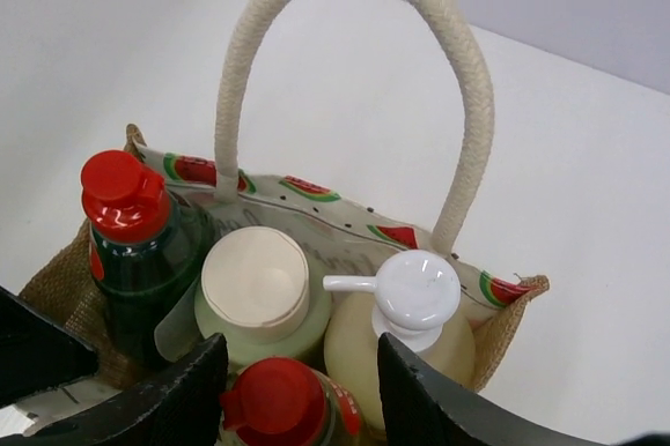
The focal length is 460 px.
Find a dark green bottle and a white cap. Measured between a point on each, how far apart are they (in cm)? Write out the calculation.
Dark green bottle: pixel (152, 243), depth: about 17.7 cm
White cap: pixel (417, 288), depth: about 15.8 cm
Difference across the image: about 10.1 cm
Depth difference = 17.7 - 15.8 = 1.9 cm
Distance = sqrt(difference across the image^2 + depth difference^2) = sqrt(10.1^2 + 1.9^2) = 10.3 cm
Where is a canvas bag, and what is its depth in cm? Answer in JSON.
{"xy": [344, 233], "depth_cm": 23.0}
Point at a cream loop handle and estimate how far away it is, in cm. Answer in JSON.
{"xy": [476, 109], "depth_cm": 14.7}
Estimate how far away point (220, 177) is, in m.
0.22
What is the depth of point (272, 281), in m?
0.20
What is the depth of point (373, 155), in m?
0.41
